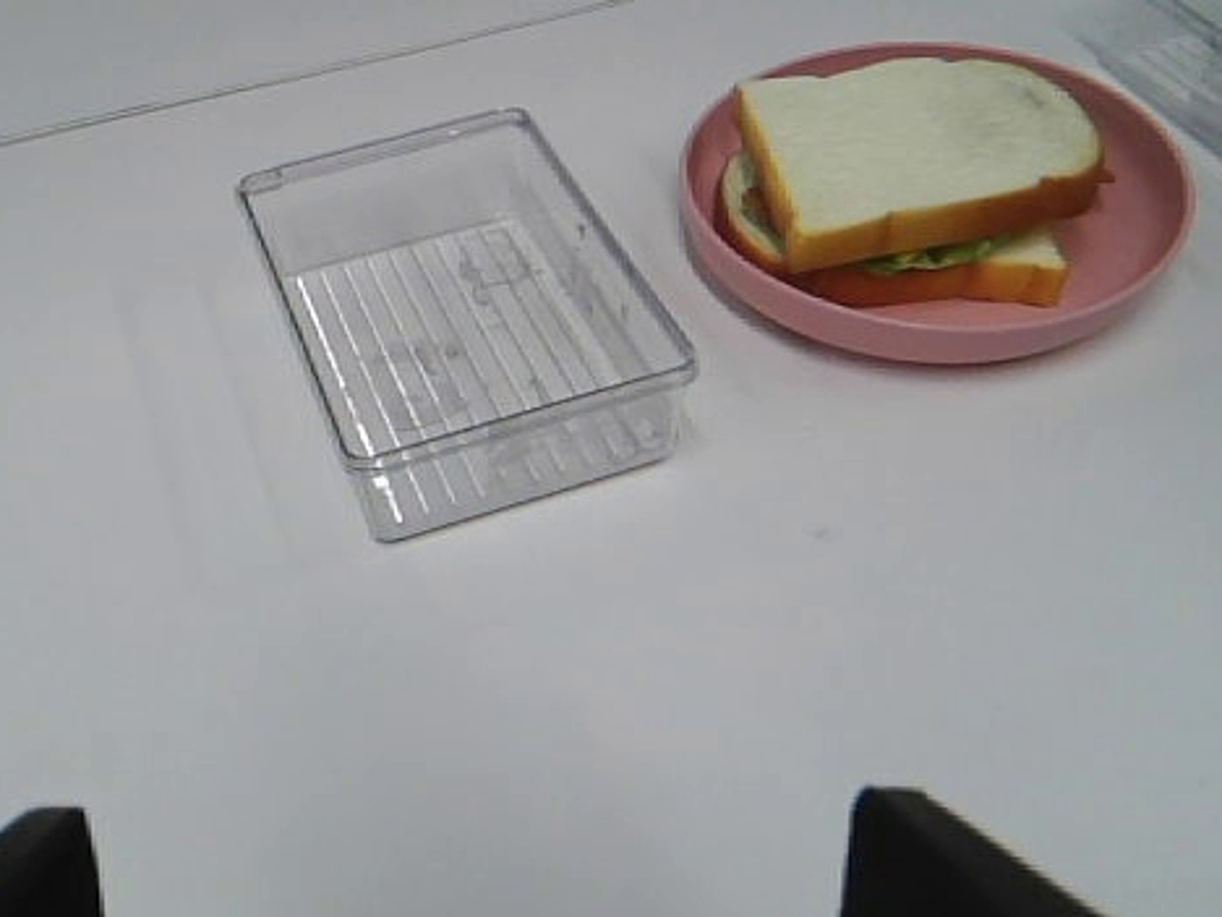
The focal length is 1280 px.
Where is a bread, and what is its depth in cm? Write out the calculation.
Location: (894, 155)
Edge pixels: (760, 179), (1088, 116)
Span in the image = √((1088 - 760)² + (179 - 116)²) = 334 px
Actual span ≈ 13.4 cm
Distance from the camera = focal length · actual span / span in the image = 1280 · 13.4 / 334 = 51.4 cm
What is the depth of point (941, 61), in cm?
56.2
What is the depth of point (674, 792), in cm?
40.2
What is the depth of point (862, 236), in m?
0.502
